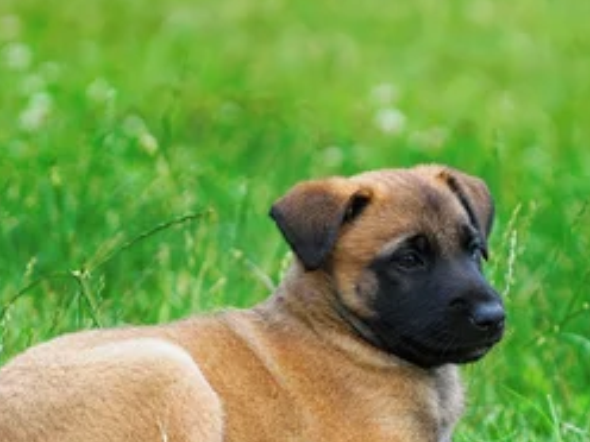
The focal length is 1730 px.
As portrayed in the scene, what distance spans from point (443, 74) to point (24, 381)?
19.4 ft

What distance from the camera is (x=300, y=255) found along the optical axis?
4.81m

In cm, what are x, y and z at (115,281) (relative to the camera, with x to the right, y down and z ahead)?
(-63, 21, 610)

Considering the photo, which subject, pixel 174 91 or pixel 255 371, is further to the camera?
pixel 174 91

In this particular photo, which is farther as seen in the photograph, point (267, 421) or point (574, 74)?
point (574, 74)

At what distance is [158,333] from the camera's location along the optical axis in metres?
4.77

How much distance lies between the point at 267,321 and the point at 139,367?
65 centimetres

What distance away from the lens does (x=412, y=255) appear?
485 cm

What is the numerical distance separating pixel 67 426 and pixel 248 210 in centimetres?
248

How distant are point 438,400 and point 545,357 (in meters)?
1.21

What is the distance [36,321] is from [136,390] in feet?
4.31

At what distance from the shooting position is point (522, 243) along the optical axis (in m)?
6.33

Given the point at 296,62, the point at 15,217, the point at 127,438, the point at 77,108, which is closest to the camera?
the point at 127,438

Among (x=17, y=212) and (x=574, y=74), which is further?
(x=574, y=74)

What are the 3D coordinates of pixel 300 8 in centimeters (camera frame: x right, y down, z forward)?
(4, -134, 1100)

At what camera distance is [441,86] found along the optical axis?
969cm

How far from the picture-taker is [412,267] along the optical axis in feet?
15.9

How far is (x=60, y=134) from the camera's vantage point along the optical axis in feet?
23.8

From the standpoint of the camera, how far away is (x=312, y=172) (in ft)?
24.0

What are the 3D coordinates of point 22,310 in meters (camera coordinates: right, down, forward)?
(-0.90, 0.30, 5.78)

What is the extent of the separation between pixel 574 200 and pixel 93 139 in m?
2.05

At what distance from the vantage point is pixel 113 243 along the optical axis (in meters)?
5.82

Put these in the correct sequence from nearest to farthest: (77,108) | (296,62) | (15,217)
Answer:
(15,217), (77,108), (296,62)
